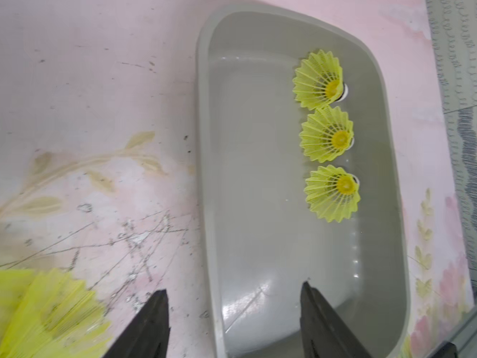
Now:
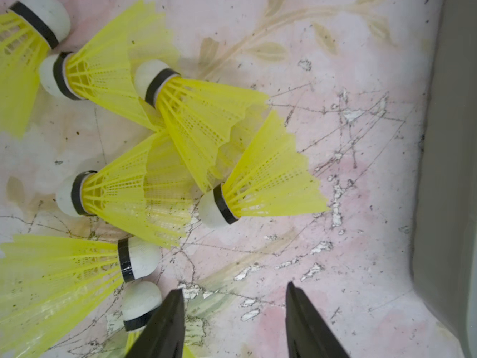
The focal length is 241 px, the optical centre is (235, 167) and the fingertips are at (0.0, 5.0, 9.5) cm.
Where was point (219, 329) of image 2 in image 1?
out of view
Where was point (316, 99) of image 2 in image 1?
[102, 234]
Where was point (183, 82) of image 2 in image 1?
out of view
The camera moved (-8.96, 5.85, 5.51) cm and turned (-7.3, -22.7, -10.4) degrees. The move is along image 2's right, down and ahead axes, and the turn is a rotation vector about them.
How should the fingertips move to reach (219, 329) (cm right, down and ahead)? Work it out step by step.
In image 1: out of view, so can't triangulate
Depth ≈ 18.4 cm
Right of the camera ≈ -1.2 cm
Down from the camera ≈ 11.6 cm
Offset = (right, down, depth) - fingertips = (-1.2, 11.6, 18.4) - (0.0, 5.0, 9.5) = (-1.2, 6.6, 8.9) cm
If I closed now, would that point be between the fingertips? no
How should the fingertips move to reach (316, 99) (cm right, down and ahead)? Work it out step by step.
In image 1: (102, 234)
Lens distortion: small
Without the rotation = (102, 234) rotated by (7.3, 22.7, 10.4) degrees = (204, 182)
Shift in x = 204 - 316 = -112 px
Pixels from centre = 204 - 235 = -31 px
Depth = (focal length * move right - pixels from centre * move ahead) / shift = (241 * (-8.96) - (-31) * 5.51) / (-112) = (-2159.36 - (-170.81)) / (-112) = -1988.55 / (-112) = 17.8 cm
Right of the camera ≈ 6.0 cm
Down from the camera ≈ -4.7 cm
Offset = (right, down, depth) - fingertips = (6.0, -4.7, 17.8) - (0.0, 5.0, 9.5) = (6.0, -9.7, 8.3) cm
If I closed now, would that point be between the fingertips? no
